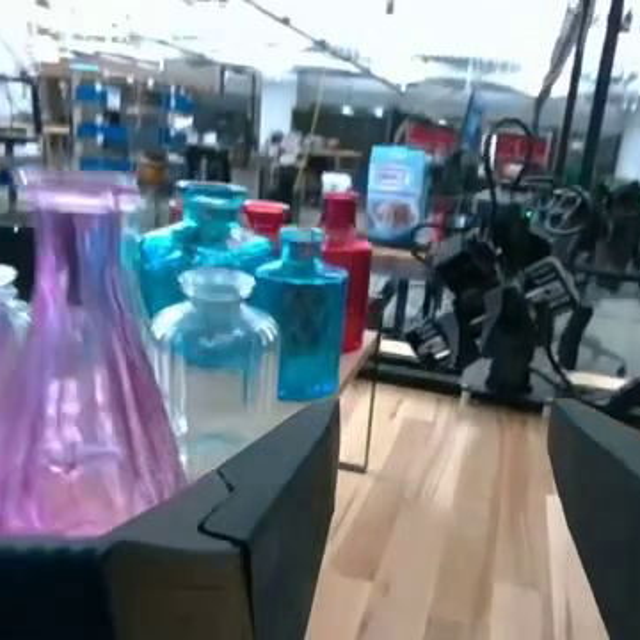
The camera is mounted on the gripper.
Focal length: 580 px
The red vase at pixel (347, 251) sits 0.446 meters from the camera.
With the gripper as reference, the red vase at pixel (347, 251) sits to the left.
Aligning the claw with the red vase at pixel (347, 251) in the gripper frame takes 0.052 meters left and 0.044 meters down.
